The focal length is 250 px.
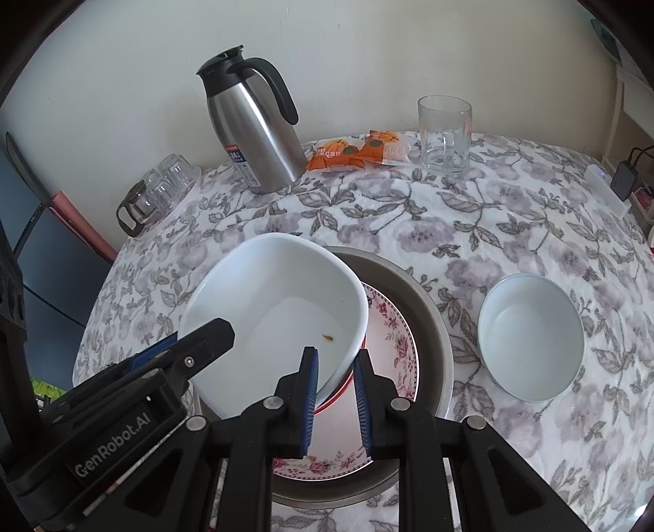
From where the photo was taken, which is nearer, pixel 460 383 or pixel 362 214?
pixel 460 383

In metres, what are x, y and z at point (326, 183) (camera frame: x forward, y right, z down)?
(0.412, -0.001, -0.140)

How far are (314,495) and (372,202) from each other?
34.7 centimetres

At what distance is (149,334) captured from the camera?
1.132 feet

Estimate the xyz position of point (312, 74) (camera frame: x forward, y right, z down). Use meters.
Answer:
(0.412, -0.032, -0.397)

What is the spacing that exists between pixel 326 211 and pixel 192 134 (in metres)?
0.509

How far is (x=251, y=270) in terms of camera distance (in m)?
0.169

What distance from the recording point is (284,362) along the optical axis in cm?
16.1

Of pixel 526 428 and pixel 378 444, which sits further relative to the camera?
pixel 526 428

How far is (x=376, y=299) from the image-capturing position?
21.1 cm

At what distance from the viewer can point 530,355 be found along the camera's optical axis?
177mm

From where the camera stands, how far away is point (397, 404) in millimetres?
71

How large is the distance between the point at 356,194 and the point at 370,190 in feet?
0.072

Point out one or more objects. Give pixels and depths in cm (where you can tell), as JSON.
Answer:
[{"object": "small white bowl", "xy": [532, 337], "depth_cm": 18.2}, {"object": "red-rimmed dish", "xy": [343, 394]}, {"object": "round metal tray", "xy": [433, 328], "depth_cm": 17.7}, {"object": "floral plate", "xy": [392, 337], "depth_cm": 19.9}, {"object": "glass mug", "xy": [446, 135]}, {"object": "large white squarish bowl", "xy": [281, 304], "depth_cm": 18.2}]

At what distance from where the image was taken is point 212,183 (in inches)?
22.17

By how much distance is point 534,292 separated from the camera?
0.581 feet

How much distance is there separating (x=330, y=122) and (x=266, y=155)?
208 mm

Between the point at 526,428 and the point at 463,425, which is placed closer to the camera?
the point at 463,425
